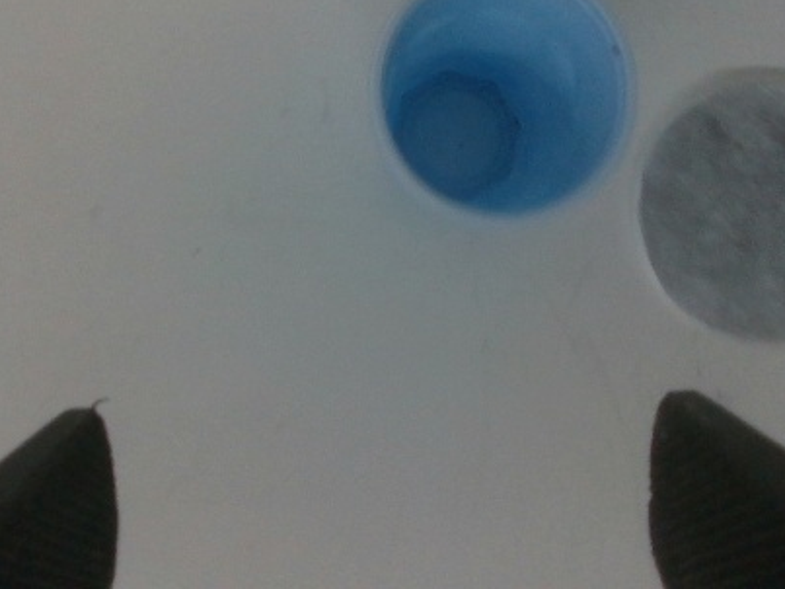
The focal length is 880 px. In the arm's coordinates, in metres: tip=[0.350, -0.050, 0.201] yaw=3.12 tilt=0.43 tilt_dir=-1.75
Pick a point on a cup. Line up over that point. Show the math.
Cup: at (505, 88)
Spot straight below the gripper: (338, 345)
Gap right in the image ≈ 0.060 m
Gap up in the image ≈ 0.085 m
Image right, in the arm's axes = (cos(yaw), sin(yaw)) = (cos(3.12), sin(3.12)) = (-1.000, 0.022)
Image up, in the arm's axes = (-sin(yaw), cos(yaw)) = (-0.022, -1.000)
Move = gap right * image right + gap up * image up = 0.060 * (-1.000, 0.022) + 0.085 * (-0.022, -1.000) = (-0.062, -0.084) m
Goal = tip + move = (0.350, -0.050) + (-0.062, -0.084) = (0.288, -0.134) m
Length of the move = sqrt((-0.062)^2 + (-0.084)^2) = 0.104 m
Lined up before moving (within 0.02 m)? 0.104 >= 0.02, so no
